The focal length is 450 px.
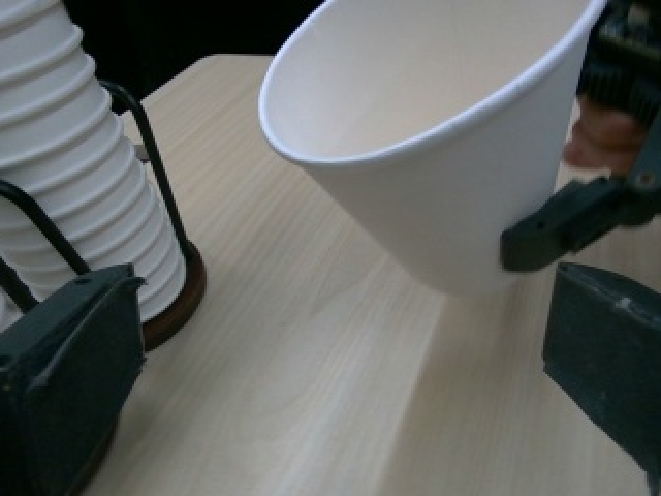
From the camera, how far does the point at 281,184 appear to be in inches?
14.47

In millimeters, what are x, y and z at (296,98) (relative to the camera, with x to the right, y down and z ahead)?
(-13, -57, 170)

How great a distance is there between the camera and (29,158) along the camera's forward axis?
17.6cm

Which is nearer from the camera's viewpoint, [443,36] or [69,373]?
[69,373]

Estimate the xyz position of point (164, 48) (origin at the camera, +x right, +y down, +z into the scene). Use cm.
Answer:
(-50.3, -60.2, 132.4)

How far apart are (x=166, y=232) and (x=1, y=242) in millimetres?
81

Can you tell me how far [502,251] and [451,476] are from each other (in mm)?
105

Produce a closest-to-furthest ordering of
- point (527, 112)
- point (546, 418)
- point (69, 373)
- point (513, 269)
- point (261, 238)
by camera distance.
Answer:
point (69, 373) → point (527, 112) → point (513, 269) → point (546, 418) → point (261, 238)

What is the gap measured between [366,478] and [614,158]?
17.7 centimetres

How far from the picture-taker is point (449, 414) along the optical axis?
21.7 centimetres

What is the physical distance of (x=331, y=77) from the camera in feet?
0.59

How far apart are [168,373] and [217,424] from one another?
46 mm

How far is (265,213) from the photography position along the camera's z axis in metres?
0.34

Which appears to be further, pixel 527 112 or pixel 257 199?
pixel 257 199

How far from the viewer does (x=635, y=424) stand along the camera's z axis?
6.5 centimetres

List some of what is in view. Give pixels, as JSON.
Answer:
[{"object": "cup", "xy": [428, 133]}]

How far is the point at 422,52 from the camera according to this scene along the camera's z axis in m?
0.19

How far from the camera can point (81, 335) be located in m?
0.07
